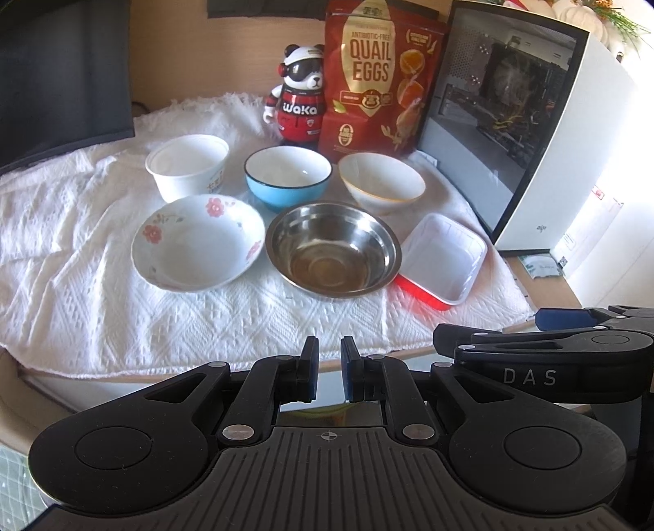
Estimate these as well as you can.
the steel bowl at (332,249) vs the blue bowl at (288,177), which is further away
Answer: the blue bowl
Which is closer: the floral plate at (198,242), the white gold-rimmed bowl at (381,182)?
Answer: the floral plate
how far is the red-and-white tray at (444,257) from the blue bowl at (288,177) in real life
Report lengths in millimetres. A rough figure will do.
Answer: around 291 mm
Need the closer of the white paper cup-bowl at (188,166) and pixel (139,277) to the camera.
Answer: pixel (139,277)
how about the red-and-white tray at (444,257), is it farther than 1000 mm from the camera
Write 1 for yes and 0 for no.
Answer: 0
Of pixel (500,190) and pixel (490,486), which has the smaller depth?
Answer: pixel (490,486)
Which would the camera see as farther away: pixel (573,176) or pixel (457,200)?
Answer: pixel (457,200)
